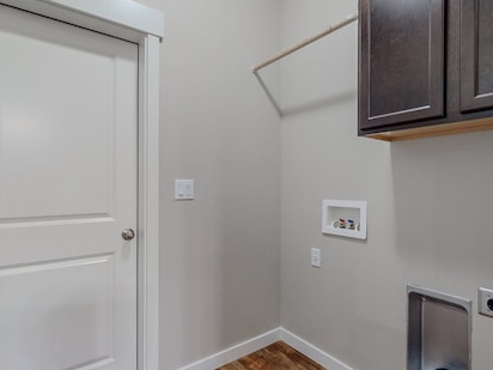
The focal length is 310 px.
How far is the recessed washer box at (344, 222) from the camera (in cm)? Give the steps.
Edge pixels: (321, 219), (367, 219)
Physical size: about 27.0 cm
Size in pixels = 367 - 321 = 46 px
Distance = focal length * physical size / size in pixels = 310 * 27.0 / 46 = 182.0 cm
